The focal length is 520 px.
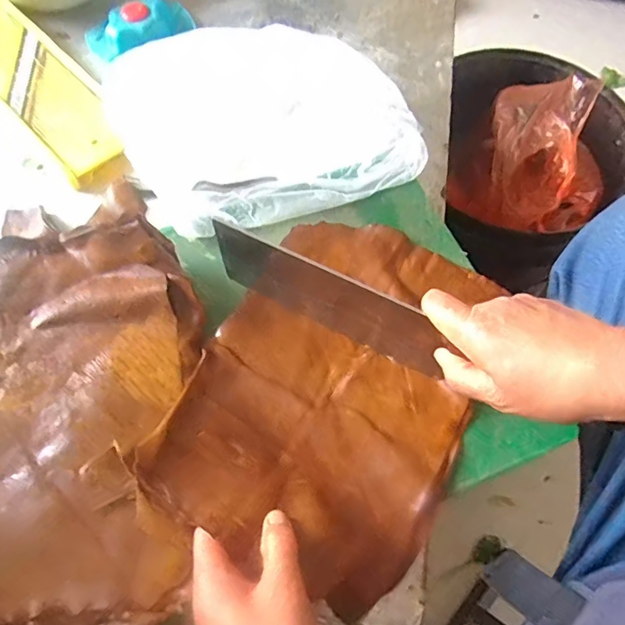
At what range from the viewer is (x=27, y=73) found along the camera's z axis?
59.4 centimetres

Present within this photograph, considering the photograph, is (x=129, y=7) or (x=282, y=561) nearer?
(x=282, y=561)

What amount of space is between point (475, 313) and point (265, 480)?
19.2cm

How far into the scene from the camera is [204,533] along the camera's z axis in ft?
1.123

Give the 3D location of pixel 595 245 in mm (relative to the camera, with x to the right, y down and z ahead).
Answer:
(261, -62, 478)

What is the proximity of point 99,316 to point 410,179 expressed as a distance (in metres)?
0.324

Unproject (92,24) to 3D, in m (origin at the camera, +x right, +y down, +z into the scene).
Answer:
(-0.276, -0.361, 0.649)

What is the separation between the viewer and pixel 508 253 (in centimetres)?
58.0

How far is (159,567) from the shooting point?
14.23 inches

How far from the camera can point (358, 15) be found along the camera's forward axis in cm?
64.7

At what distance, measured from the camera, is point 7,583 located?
0.357 meters

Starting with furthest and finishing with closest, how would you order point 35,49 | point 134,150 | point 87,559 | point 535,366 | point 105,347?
1. point 35,49
2. point 134,150
3. point 105,347
4. point 87,559
5. point 535,366

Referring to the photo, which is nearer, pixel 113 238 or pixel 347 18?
pixel 113 238

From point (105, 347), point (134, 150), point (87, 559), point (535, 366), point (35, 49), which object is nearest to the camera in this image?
point (535, 366)

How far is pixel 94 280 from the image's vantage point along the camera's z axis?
45.4cm

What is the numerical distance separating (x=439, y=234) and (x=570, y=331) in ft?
0.669

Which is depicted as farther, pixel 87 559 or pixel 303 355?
pixel 303 355

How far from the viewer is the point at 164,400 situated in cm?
41.3

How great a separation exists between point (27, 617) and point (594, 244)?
0.542m

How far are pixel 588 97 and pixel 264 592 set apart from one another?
2.284ft

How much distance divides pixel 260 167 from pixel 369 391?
0.262m

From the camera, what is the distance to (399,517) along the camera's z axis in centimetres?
38.3

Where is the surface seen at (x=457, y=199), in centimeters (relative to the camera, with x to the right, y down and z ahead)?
(21.9, -17.1, 78.1)
